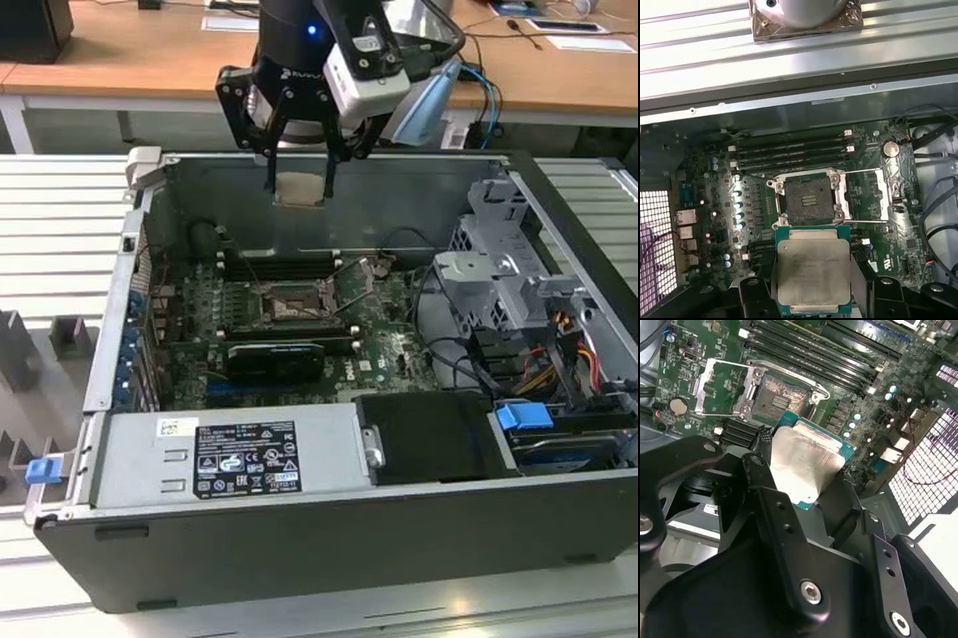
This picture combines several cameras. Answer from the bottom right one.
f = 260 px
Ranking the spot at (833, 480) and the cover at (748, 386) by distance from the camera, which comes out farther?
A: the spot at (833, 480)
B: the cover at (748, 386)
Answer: B
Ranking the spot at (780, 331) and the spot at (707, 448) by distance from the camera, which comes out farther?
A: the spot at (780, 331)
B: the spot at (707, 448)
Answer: A
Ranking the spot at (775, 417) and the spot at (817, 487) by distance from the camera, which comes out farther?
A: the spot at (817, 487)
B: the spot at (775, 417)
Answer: B
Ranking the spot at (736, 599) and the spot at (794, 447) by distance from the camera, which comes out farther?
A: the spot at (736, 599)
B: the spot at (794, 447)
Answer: B
